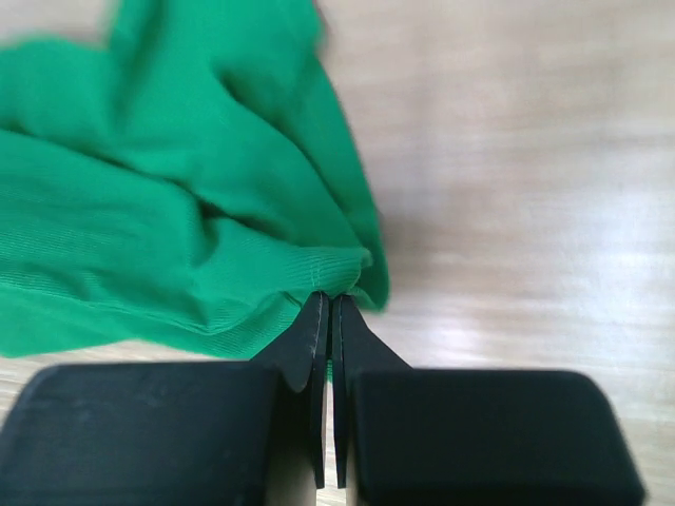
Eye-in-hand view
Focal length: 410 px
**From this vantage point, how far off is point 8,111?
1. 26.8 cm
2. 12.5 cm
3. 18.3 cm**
1

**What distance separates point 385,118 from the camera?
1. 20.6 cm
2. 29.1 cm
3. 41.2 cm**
1

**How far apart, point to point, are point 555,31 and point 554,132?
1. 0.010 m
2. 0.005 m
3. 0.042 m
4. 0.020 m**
3

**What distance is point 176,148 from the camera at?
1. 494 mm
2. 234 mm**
2

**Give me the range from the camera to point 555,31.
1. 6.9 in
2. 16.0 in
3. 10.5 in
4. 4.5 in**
1

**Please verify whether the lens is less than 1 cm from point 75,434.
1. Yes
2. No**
2

